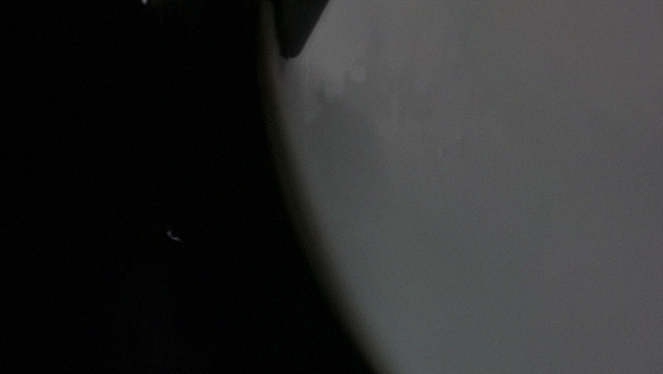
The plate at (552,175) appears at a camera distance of 13.9cm.
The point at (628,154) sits 15.5cm from the camera.
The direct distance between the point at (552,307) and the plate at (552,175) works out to 3.2cm.
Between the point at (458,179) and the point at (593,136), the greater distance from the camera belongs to the point at (593,136).
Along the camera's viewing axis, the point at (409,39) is 12.6cm out.
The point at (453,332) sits 11.4cm from the camera.
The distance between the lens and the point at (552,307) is 12.9cm.
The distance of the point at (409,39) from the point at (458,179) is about 3.3cm.
